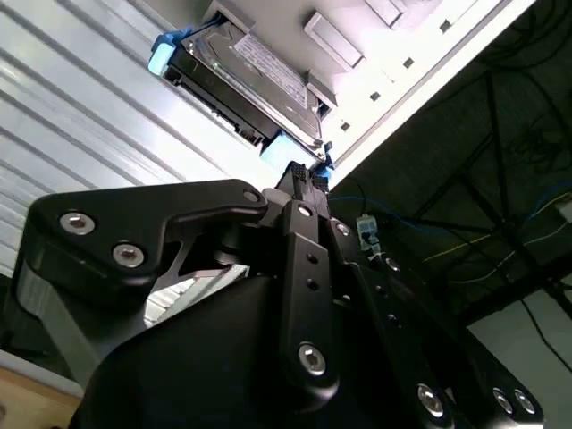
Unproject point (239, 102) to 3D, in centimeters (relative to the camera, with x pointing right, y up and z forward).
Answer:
(-2.4, 5.9, 18.9)

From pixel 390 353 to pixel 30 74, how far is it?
405 mm

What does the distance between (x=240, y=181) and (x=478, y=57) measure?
119.5cm

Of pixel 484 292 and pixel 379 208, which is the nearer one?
pixel 379 208

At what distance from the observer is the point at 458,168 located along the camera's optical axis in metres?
1.235

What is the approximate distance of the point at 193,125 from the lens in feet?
1.173

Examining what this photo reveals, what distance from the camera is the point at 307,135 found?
0.205 metres

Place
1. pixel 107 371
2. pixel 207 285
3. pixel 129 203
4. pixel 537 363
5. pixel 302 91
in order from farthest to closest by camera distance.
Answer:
pixel 537 363
pixel 207 285
pixel 302 91
pixel 129 203
pixel 107 371

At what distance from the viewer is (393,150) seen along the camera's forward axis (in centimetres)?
121.5

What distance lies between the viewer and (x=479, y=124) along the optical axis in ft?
3.779

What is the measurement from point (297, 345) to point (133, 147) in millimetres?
360

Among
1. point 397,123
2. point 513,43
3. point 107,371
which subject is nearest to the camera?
point 107,371

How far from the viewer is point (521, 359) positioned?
4.147 feet

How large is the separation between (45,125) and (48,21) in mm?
103

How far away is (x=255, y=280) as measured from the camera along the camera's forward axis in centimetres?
8.8

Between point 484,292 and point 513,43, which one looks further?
point 484,292

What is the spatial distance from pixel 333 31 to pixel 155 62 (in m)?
0.178

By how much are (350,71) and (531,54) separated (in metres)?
1.056

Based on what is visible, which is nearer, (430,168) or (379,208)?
(430,168)

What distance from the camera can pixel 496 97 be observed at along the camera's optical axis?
1.105 meters

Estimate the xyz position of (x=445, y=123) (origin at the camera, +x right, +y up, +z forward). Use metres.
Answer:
(0.529, 0.293, 1.155)

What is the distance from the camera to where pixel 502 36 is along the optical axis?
1.017 m

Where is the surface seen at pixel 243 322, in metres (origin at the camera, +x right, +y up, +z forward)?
(-0.009, -0.023, 0.074)
